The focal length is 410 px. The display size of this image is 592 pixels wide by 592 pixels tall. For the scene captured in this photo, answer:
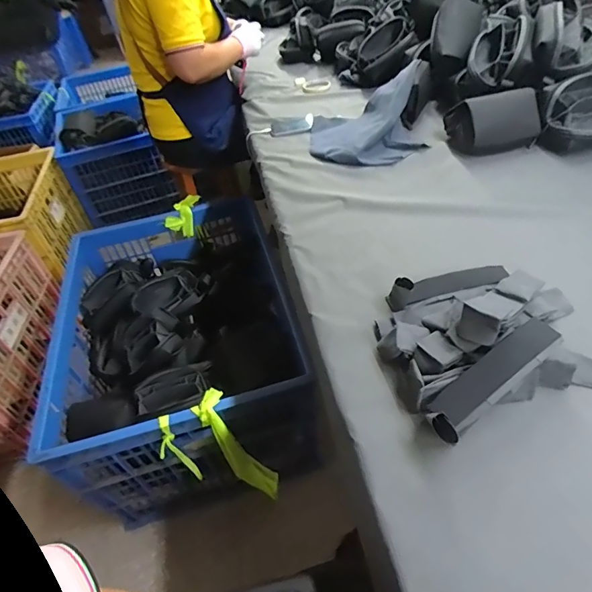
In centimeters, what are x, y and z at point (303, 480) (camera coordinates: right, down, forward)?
(2.4, 57.2, 127.7)

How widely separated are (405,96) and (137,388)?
0.986m

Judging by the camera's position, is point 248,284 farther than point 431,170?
Yes

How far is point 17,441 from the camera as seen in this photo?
1.491 meters

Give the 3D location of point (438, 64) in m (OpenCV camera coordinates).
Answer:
(0.376, -0.611, 1.088)

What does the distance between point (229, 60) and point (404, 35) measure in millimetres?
551

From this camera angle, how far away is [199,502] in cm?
130.1

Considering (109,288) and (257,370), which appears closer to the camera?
(257,370)

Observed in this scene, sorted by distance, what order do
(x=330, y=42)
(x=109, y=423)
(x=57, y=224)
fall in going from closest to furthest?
1. (x=109, y=423)
2. (x=330, y=42)
3. (x=57, y=224)

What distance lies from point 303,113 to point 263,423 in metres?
0.950

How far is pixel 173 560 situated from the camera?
1.240 metres

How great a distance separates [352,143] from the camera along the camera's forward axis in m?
0.991

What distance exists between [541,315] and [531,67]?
67.8cm

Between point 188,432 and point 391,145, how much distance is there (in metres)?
0.848

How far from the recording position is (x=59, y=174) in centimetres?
249.7

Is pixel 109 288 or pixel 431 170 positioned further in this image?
pixel 109 288

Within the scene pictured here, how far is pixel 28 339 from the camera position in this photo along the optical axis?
170.2 cm

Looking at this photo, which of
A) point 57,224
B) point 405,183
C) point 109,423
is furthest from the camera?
point 57,224

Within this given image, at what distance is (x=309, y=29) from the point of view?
1.570 meters

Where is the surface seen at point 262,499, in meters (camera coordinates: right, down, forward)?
(-0.106, 0.635, 1.287)

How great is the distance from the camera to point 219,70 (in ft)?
4.361

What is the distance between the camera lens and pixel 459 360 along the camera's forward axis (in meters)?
0.522

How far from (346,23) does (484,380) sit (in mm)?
1542
